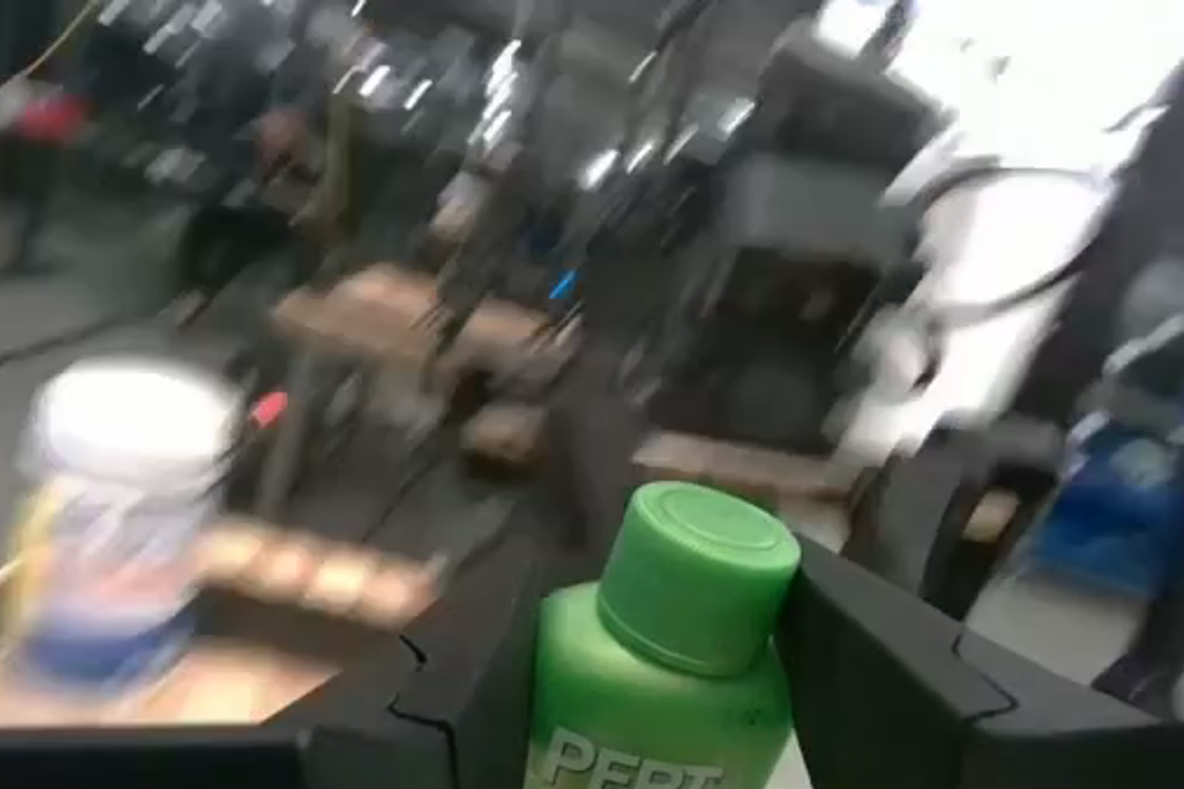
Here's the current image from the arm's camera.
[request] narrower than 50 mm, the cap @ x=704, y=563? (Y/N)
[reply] Y
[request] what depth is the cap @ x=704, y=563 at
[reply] 86 mm
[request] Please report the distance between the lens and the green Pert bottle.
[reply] 86 mm
